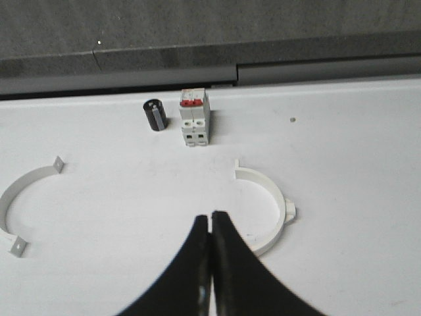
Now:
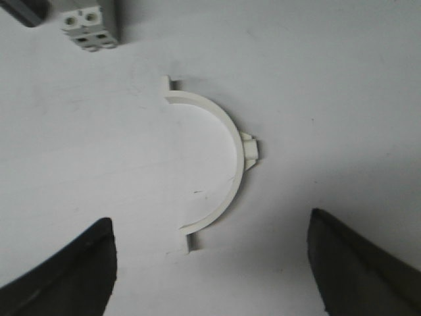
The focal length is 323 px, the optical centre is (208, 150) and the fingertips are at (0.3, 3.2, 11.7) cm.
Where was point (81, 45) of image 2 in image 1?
[187, 140]
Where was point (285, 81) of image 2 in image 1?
[316, 174]
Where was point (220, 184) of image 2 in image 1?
[266, 231]
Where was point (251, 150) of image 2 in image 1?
[291, 208]
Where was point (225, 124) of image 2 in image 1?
[273, 194]
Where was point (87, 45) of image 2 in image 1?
[190, 141]
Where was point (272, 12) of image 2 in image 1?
[307, 137]
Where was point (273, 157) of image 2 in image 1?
[306, 219]
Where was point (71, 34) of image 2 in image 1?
[184, 131]
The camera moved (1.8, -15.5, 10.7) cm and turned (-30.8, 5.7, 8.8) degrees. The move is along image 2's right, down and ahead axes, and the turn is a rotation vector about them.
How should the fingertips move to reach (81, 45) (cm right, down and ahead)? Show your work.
In image 1: (187, 140)
Lens distortion: small
With the camera's turn undone = (187, 140) rotated by (30.8, -5.7, -8.8) degrees = (130, -50)
Shift in y = -50 - 45 = -95 px
Pixels from centre = -50 - 150 = -200 px
Depth = (focal length * move down - pixels from centre * move ahead) / shift = (323 * (-15.5) - (-200) * 10.7) / (-95) = (-5006.5 - (-2140)) / (-95) = -2866.5 / (-95) = 30.2 cm
Right of the camera ≈ -11.7 cm
Down from the camera ≈ -9.7 cm
From the fingertips = (right, down, depth) - fingertips = (-11.7, -9.7, 30.2) - (0.3, 3.2, 11.7) = (-12.0, -12.9, 18.5) cm
Between the fingers? no
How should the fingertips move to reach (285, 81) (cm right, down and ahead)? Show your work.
In image 1: (316, 174)
Lens distortion: small
With the camera's turn undone = (316, 174) rotated by (30.8, -5.7, -8.8) degrees = (280, -26)
Shift in y = -26 - 81 = -107 px
Pixels from centre = -26 - 150 = -176 px
Depth = (focal length * move down - pixels from centre * move ahead) / shift = (323 * (-15.5) - (-176) * 10.7) / (-107) = (-5006.5 - (-1883.2)) / (-107) = -3123.3 / (-107) = 29.2 cm
Right of the camera = (x - centre x) * depth / focal length = (285 - 208) * 29.2 / 323 = 7.0 cm
Down from the camera = (y - centre y) * depth / focal length = (81 - 150) * 29.2 / 323 = -6.2 cm
From the fingertips = (right, down, depth) - fingertips = (7.0, -6.2, 29.2) - (0.3, 3.2, 11.7) = (6.7, -9.4, 17.5) cm
Between the fingers? no
